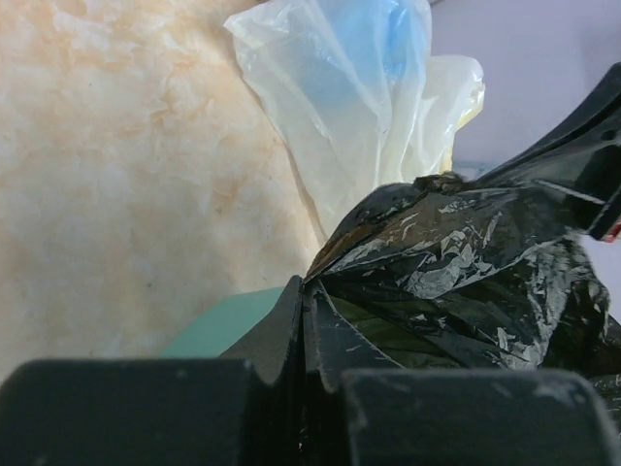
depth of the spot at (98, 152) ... 308 millimeters
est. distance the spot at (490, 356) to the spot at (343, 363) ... 100 millimeters
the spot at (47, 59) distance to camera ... 288 millimeters
